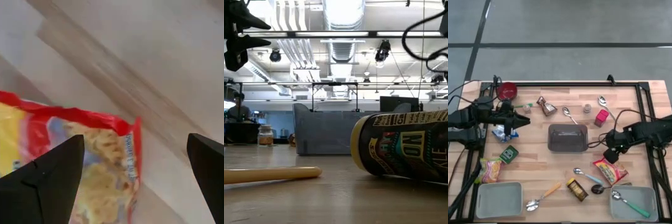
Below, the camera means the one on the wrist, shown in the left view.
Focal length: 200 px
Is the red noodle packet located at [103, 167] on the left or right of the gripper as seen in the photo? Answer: Left.
